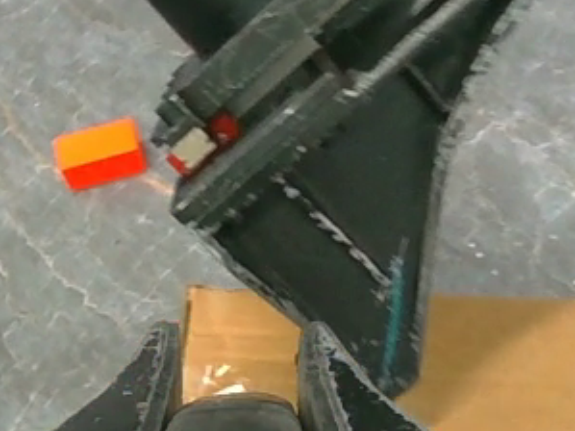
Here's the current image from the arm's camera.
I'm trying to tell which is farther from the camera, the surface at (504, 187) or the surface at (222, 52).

The surface at (504, 187).

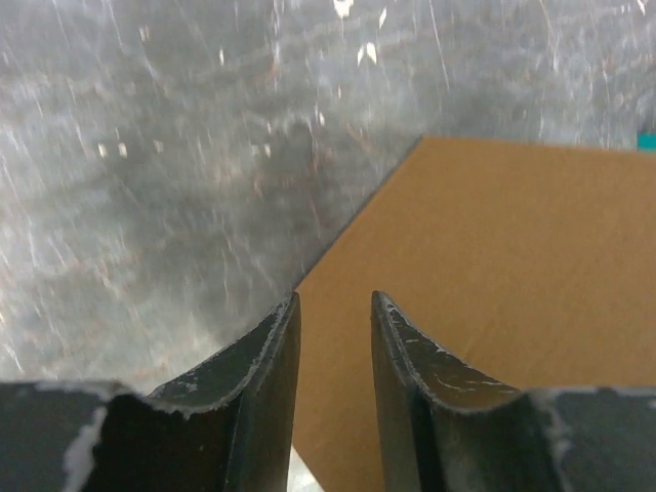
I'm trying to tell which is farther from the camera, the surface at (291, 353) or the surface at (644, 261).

The surface at (644, 261).

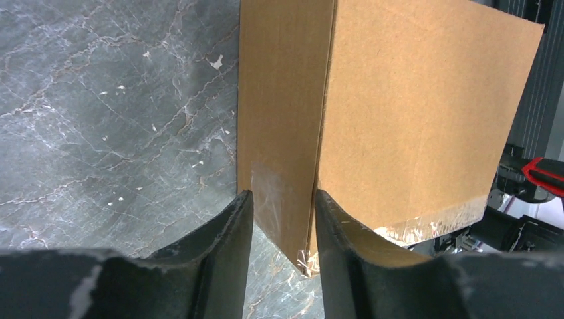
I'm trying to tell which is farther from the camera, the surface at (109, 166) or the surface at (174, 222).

The surface at (174, 222).

